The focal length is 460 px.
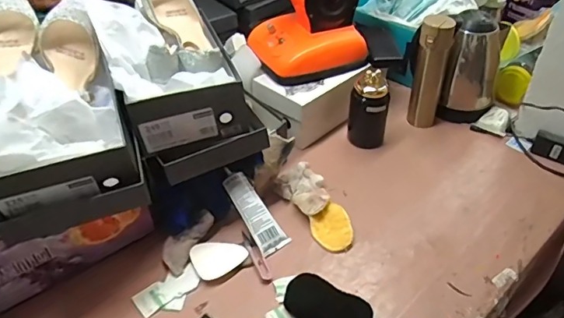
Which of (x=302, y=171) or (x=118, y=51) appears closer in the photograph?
(x=118, y=51)

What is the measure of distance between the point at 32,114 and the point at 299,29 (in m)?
0.525

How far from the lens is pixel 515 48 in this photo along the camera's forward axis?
106.3 cm

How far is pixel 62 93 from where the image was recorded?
0.578 m

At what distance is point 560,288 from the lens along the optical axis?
2.874 ft

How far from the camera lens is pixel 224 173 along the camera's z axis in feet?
2.571

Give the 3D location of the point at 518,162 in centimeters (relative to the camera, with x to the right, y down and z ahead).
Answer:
(48.9, 0.7, 89.6)

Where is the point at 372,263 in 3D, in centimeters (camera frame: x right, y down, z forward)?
(14.6, 16.8, 73.2)

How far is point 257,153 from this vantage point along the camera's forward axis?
79.6 centimetres

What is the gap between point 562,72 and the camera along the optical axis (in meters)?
0.807

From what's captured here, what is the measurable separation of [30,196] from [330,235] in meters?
0.413

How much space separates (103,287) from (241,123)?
308 millimetres

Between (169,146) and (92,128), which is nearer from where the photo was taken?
(92,128)

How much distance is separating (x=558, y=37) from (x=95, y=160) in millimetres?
791

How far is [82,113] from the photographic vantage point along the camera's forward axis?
0.594 m

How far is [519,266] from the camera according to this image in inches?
27.91

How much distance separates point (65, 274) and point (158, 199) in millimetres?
165

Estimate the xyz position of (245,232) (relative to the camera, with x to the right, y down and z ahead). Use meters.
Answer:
(-0.055, 0.119, 0.770)

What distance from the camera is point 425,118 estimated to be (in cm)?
98.5

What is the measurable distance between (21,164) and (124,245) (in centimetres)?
24.9

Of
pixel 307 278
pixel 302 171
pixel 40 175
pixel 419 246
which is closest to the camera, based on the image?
pixel 40 175

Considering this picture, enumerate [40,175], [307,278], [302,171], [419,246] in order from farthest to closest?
[302,171] → [419,246] → [307,278] → [40,175]

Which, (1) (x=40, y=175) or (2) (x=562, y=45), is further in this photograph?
(2) (x=562, y=45)
